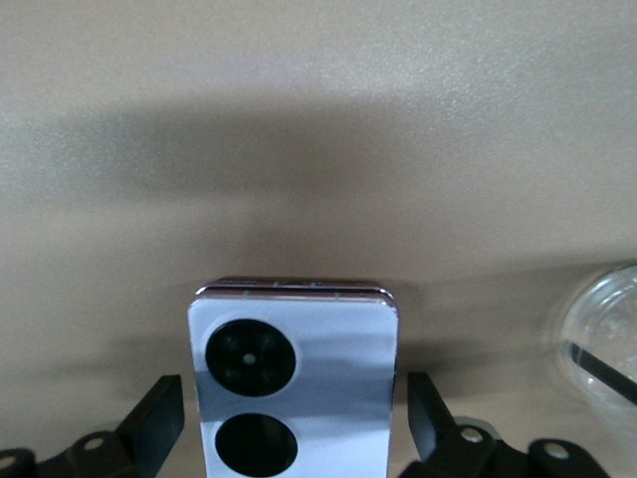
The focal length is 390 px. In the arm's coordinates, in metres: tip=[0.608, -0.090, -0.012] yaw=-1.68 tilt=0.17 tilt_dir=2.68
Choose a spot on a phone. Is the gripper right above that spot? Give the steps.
Phone: pixel (295, 350)
Spot straight below the gripper: (295, 380)
Gap right in the picture ≈ 0.002 m
Gap up in the picture ≈ 0.026 m
Picture right, in the arm's axes = (cos(yaw), sin(yaw)) = (cos(-1.68), sin(-1.68)) = (-0.109, -0.994)
Picture up, in the arm's axes = (-sin(yaw), cos(yaw)) = (0.994, -0.109)
Move = gap right × picture right + gap up × picture up = 0.002 × (-0.109, -0.994) + 0.026 × (0.994, -0.109) = (0.026, -0.005) m
New position = tip + move = (0.608, -0.090) + (0.026, -0.005) = (0.634, -0.095) m
Distance to move = √(0.026² + (-0.005)²) = 0.026 m
Lined up (within 0.02 m)? 0.026 ≥ 0.02, so no
